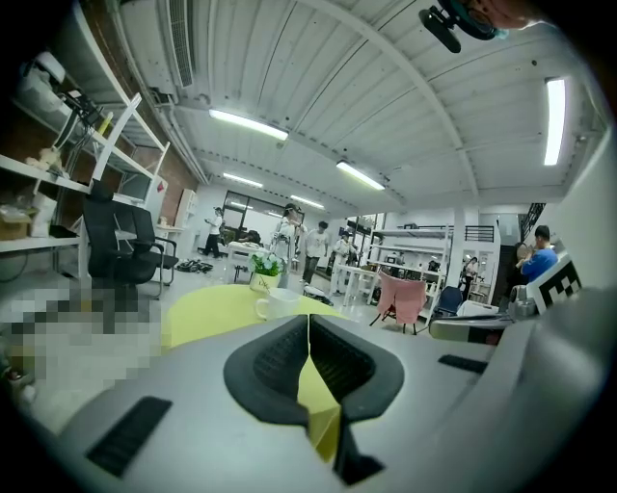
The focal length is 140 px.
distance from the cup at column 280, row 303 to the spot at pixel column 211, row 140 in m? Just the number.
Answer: 4.51
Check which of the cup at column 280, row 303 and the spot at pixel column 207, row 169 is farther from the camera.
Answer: spot at pixel column 207, row 169
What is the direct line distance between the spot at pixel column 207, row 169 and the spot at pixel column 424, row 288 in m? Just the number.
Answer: 6.84
